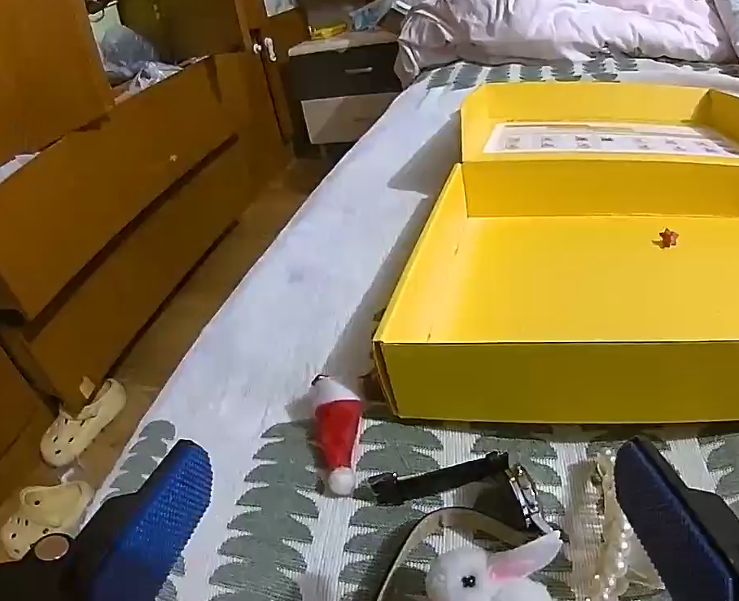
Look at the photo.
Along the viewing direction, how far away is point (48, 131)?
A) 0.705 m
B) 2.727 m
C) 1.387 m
A

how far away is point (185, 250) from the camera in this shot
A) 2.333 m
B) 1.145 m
B

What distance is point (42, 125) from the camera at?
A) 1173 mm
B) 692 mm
B

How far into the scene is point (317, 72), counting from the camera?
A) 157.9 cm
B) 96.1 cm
A

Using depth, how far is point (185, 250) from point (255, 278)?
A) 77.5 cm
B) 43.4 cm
A

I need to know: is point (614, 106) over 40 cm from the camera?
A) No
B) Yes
B

